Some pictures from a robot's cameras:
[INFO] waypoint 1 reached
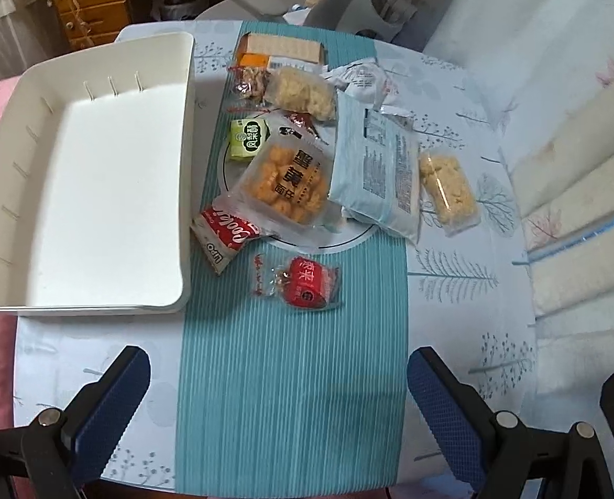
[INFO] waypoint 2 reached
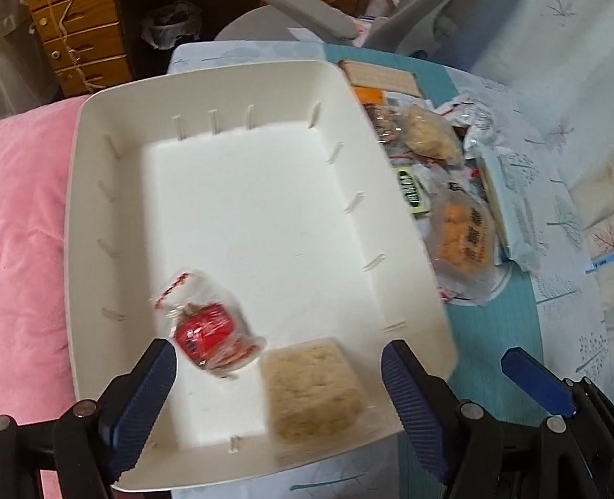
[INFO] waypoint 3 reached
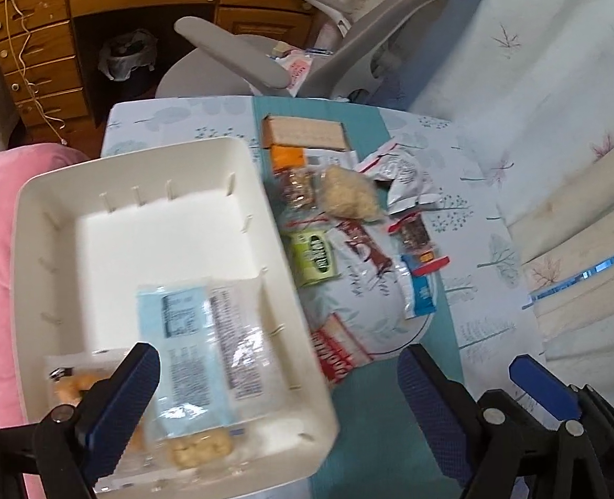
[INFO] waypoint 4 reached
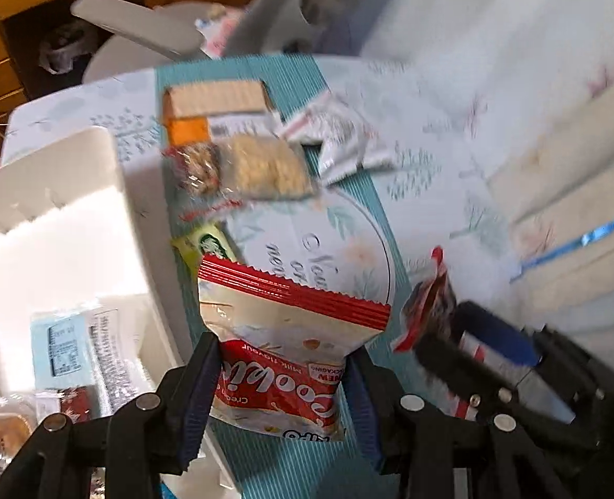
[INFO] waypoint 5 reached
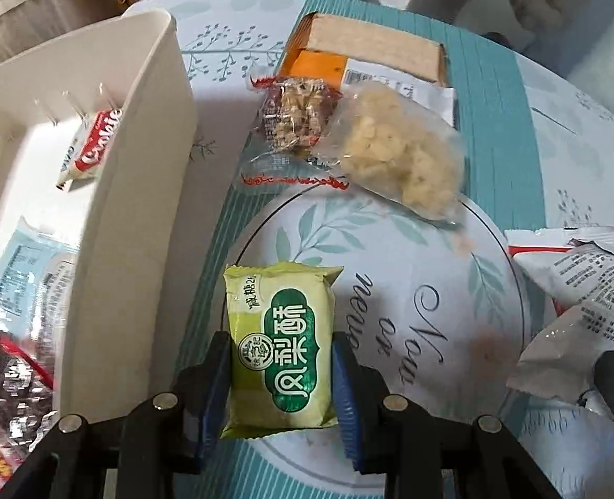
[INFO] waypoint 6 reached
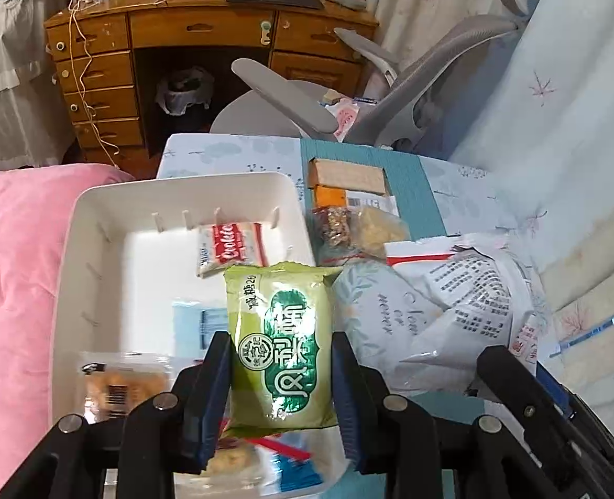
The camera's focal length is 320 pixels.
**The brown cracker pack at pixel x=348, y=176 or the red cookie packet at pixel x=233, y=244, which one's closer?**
red cookie packet

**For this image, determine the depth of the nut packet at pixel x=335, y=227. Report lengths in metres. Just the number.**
0.394

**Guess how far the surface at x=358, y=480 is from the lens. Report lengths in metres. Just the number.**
0.270

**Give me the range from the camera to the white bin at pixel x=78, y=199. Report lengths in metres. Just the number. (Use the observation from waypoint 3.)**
0.282

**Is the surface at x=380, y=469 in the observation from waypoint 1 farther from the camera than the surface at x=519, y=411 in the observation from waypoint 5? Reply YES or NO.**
YES.

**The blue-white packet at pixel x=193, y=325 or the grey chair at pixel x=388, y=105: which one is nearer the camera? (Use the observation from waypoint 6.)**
blue-white packet

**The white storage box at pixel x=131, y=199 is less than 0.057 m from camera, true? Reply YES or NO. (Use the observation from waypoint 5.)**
NO.

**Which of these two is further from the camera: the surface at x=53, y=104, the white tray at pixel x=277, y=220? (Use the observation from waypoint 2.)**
surface at x=53, y=104

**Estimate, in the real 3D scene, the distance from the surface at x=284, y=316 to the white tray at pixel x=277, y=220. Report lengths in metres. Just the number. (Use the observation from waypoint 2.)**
0.089

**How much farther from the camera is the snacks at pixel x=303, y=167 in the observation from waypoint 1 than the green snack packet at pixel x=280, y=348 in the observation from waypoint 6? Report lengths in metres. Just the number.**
0.198

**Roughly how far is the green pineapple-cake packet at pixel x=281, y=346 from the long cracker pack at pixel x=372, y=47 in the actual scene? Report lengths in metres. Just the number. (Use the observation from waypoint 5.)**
0.224

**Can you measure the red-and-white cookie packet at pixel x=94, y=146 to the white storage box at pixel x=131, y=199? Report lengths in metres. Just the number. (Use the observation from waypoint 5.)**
0.102

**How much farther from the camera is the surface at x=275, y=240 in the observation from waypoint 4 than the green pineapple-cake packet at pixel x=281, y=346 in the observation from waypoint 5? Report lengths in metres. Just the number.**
0.201

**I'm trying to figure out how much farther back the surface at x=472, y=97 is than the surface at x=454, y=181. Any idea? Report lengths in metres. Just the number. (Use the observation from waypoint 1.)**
0.121

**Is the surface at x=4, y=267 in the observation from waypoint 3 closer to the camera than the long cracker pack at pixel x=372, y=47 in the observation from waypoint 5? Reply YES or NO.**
NO.

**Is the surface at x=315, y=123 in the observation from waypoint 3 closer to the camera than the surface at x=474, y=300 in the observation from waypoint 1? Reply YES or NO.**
NO.

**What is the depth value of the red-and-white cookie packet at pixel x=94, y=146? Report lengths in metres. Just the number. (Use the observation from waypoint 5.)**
0.181

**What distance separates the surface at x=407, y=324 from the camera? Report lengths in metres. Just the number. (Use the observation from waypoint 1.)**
0.328

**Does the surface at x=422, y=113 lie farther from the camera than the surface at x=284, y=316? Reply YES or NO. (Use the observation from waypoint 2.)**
YES.

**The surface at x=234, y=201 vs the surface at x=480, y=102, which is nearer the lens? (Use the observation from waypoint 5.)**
surface at x=234, y=201

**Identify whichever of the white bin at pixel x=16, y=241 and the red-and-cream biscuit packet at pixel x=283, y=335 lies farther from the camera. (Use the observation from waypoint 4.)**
white bin

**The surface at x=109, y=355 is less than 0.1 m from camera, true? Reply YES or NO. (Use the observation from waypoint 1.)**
NO.

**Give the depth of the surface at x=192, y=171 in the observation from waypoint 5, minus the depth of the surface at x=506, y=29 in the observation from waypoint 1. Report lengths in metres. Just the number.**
-0.189

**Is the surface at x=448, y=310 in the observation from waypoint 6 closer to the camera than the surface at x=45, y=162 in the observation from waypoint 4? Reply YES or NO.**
YES.

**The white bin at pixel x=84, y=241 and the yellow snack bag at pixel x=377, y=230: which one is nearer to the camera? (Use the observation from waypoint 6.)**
white bin

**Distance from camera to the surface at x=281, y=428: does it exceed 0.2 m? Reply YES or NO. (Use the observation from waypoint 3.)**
YES.

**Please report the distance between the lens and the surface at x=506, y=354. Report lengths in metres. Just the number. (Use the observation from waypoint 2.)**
0.156

